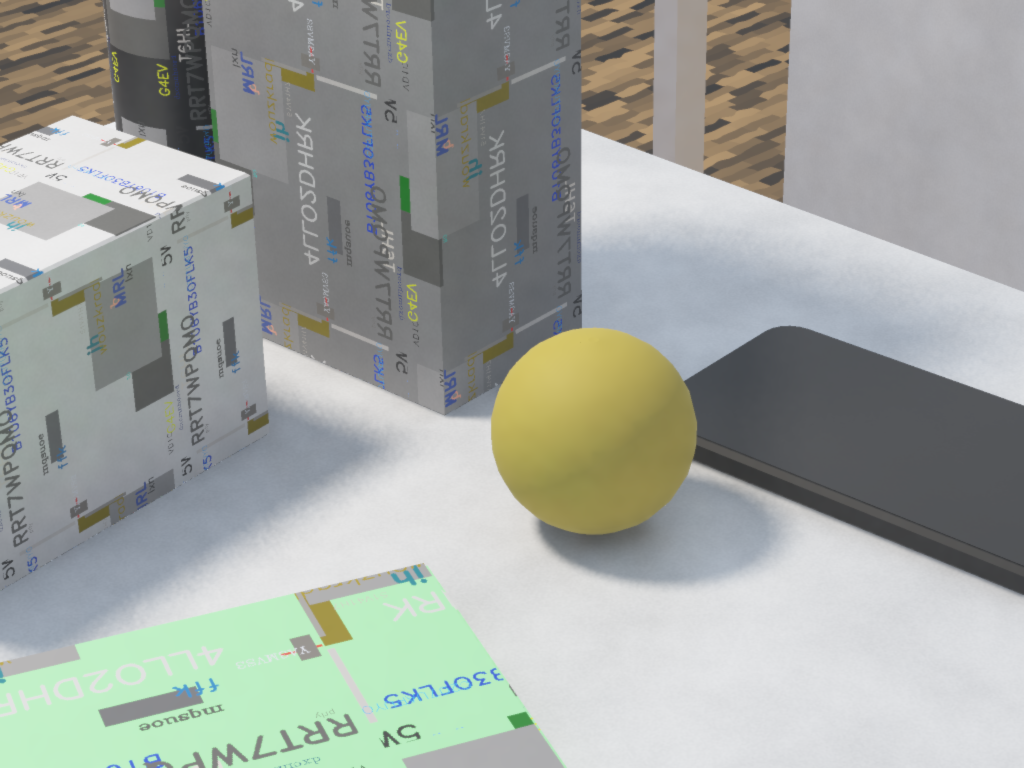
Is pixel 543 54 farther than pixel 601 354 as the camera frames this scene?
Yes

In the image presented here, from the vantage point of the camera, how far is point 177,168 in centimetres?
64.6

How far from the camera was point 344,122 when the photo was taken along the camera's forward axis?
0.669 meters

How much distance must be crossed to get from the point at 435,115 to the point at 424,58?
16mm

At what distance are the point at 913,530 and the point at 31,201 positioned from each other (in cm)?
24.7

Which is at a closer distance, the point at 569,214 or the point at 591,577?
the point at 591,577

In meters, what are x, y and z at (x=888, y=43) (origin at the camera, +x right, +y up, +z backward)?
(0.181, 0.164, -1.146)

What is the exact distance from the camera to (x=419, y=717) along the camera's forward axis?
21.32 inches

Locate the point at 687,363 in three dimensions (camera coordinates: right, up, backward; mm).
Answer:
(53, 6, -715)

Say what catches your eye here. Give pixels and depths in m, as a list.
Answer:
- ball (593,431): 0.600 m

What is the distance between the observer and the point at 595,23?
3612 mm

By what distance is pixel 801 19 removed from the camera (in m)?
1.180

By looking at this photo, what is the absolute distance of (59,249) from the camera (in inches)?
23.71

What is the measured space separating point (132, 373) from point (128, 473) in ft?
0.095

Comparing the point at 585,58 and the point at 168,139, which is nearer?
the point at 168,139

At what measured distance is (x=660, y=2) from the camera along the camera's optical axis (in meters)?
2.575

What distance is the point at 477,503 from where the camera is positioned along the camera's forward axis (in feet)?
2.125

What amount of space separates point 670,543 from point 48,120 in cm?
280.0
